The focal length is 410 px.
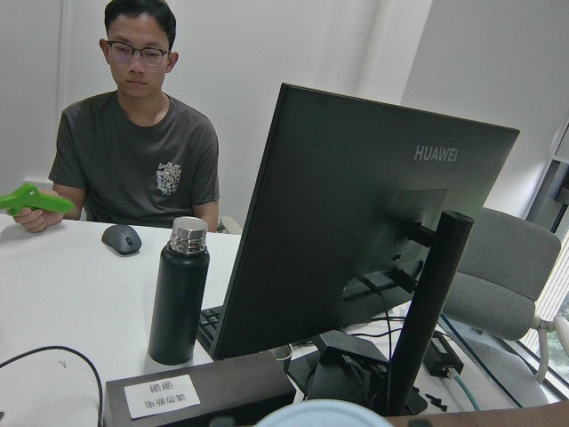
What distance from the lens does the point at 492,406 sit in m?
0.710

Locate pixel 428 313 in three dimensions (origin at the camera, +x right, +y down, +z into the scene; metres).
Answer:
(0.191, 0.135, 0.545)

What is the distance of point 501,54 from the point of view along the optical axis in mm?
1735

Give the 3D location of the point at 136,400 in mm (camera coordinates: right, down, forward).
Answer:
(-173, 220, 477)

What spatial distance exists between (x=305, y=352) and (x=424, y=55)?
1.379 metres

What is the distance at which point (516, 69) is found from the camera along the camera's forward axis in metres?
1.783

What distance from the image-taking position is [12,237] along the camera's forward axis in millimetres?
863

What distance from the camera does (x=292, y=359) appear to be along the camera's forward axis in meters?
0.684

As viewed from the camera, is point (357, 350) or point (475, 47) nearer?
point (357, 350)

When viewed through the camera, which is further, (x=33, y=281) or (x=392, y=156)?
(x=33, y=281)

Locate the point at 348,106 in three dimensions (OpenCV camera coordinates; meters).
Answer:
(0.063, -0.104, 0.403)

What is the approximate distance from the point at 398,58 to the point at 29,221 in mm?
1510

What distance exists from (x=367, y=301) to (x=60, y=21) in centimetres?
196.4

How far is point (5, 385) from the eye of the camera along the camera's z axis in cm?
53.3

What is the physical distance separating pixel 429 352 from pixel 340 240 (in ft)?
1.308

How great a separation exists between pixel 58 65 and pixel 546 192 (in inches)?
97.35

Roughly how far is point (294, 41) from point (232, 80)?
390 mm

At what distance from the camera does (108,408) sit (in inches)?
18.58

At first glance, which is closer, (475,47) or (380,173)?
(380,173)

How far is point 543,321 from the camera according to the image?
140.7 cm

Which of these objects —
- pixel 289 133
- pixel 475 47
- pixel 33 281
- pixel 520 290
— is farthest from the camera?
pixel 475 47

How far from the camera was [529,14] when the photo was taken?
1701 mm

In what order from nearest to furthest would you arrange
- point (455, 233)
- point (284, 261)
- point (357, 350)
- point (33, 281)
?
point (284, 261) → point (455, 233) → point (357, 350) → point (33, 281)
